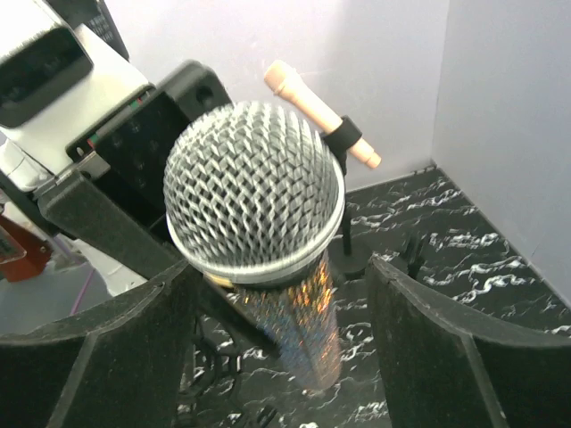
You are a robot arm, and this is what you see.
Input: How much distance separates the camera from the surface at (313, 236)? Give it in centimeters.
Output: 9.1cm
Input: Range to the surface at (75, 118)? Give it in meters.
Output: 0.146m
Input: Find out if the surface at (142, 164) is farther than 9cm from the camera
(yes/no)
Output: yes
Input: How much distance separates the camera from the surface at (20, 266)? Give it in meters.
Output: 0.906m
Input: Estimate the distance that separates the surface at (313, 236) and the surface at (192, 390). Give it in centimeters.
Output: 65.8cm
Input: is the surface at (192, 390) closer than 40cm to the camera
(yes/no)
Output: no
